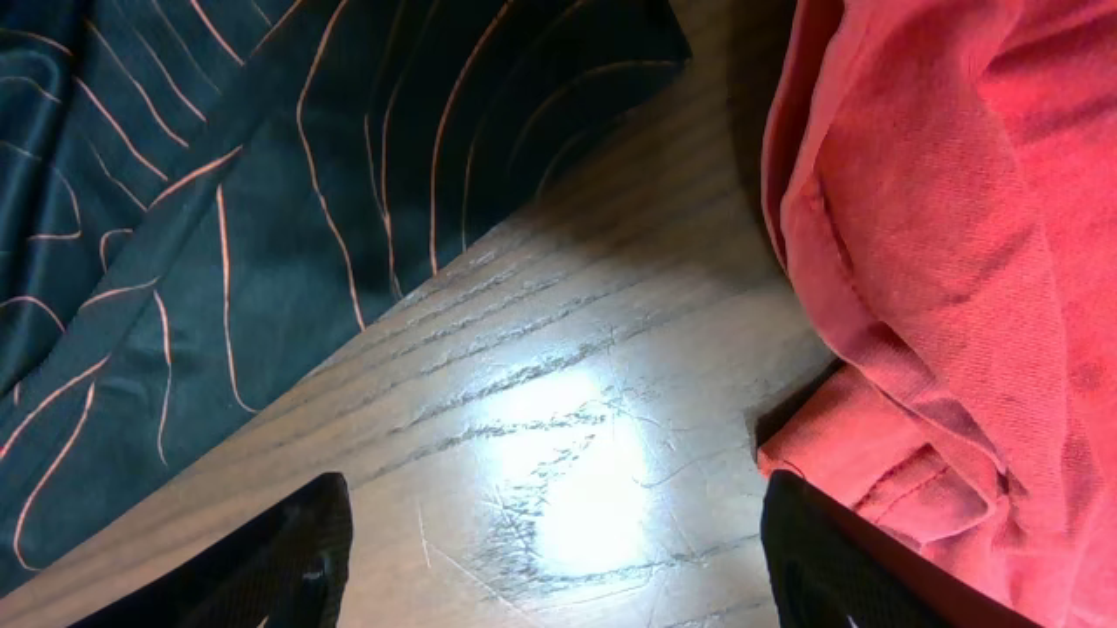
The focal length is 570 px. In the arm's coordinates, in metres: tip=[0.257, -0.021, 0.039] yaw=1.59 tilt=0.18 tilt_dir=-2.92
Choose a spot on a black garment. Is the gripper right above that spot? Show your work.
Black garment: pixel (269, 149)
Going straight down, the gripper lands at: (561, 391)
Gap right in the image ≈ -0.064 m
Gap up in the image ≈ 0.061 m
Image right, in the arm's axes = (cos(yaw), sin(yaw)) = (cos(1.59), sin(1.59)) = (-0.019, 1.000)
Image up, in the arm's axes = (-sin(yaw), cos(yaw)) = (-1.000, -0.019)
Move = gap right · image right + gap up · image up = -0.064 · (-0.019, 1.000) + 0.061 · (-1.000, -0.019) = (-0.060, -0.065) m
Goal = tip + move = (0.257, -0.021) + (-0.060, -0.065) = (0.197, -0.086) m
Distance to move = √((-0.060)² + (-0.065)²) = 0.088 m
Lined up (within 0.02 m)? 0.088 ≥ 0.02, so no
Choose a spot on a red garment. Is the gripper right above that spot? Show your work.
Red garment: pixel (939, 142)
Going straight down, the gripper lands at: (561, 391)
Gap right in the image ≈ 0.073 m
Gap up in the image ≈ 0.063 m
Image right, in the arm's axes = (cos(yaw), sin(yaw)) = (cos(1.59), sin(1.59)) = (-0.019, 1.000)
Image up, in the arm's axes = (-sin(yaw), cos(yaw)) = (-1.000, -0.019)
Move = gap right · image right + gap up · image up = 0.073 · (-0.019, 1.000) + 0.063 · (-1.000, -0.019) = (-0.064, 0.072) m
Goal = tip + move = (0.257, -0.021) + (-0.064, 0.072) = (0.193, 0.051) m
Distance to move = √((-0.064)² + 0.072²) = 0.096 m
Lined up (within 0.02 m)? 0.096 ≥ 0.02, so no
